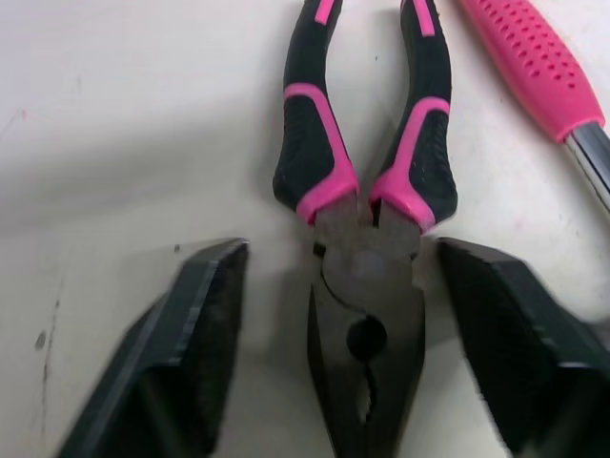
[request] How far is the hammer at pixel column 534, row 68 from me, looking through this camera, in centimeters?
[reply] about 11.7 centimeters
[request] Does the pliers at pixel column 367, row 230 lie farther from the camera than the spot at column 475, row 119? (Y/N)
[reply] N
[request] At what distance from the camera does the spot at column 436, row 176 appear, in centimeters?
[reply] about 9.4 centimeters
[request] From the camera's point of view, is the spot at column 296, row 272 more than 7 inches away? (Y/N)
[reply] N
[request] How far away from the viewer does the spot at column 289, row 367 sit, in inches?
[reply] about 3.5 inches
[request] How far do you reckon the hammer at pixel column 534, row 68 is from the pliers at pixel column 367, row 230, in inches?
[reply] about 3.3 inches
